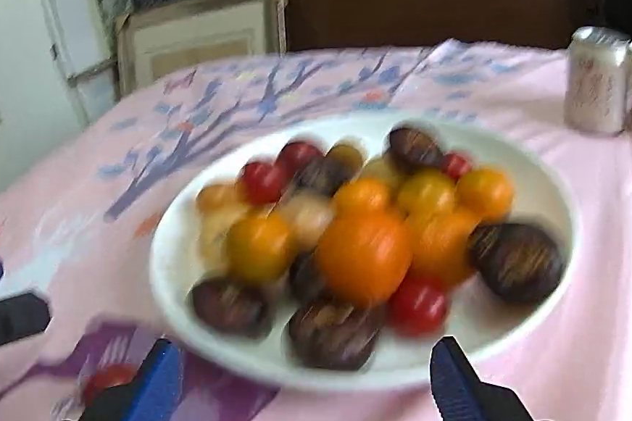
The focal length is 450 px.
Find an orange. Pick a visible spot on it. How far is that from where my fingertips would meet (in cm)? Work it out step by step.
Where the fingertips would meet: at (312, 354), depth: about 12.9 cm
Orange: at (363, 251), depth: about 19.3 cm
Forward = object depth - fingertip depth = 19.3 - 12.9 = 6.4 cm
Right of the fingertips: about 2.3 cm
Down from the fingertips: about -2.8 cm
Straight-line distance = sqrt(forward^2 + right^2 + down^2) = sqrt(6.4^2 + 2.3^2 + (-2.8)^2) = 7.4 cm
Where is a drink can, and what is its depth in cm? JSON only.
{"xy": [596, 65], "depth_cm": 31.3}
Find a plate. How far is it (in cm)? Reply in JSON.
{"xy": [484, 327], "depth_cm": 20.0}
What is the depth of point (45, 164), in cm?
51.9
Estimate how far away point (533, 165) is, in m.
0.270
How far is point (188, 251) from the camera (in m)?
0.279
